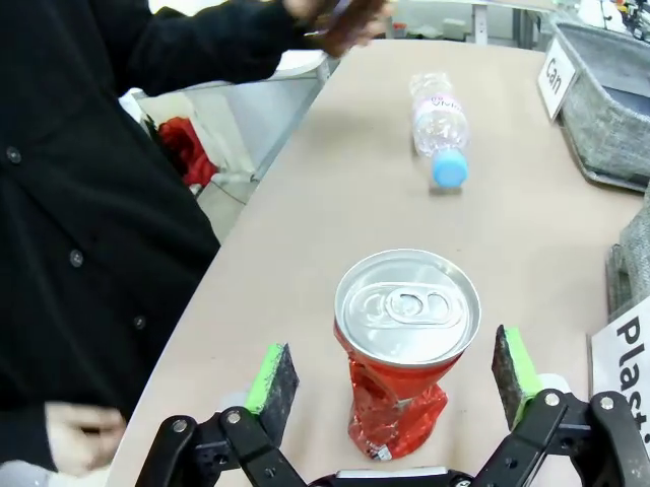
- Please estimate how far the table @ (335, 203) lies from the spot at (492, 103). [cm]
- Looks like 25.2 centimetres.
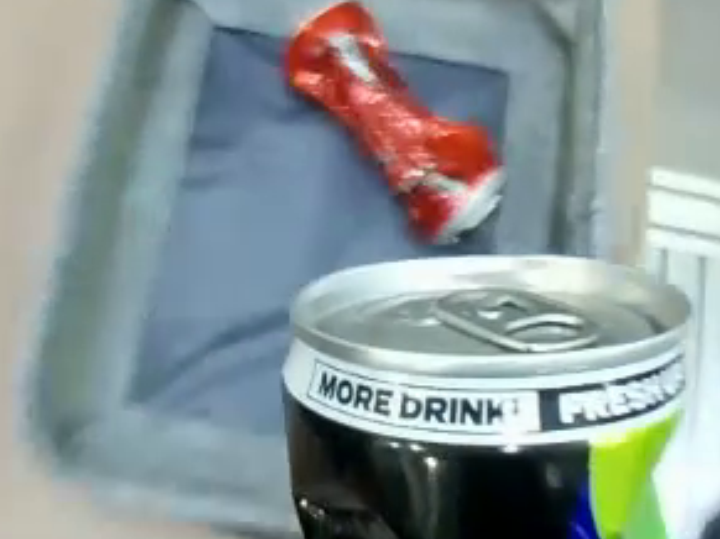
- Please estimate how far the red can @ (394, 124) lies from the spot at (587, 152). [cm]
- Looks like 9.0 centimetres.
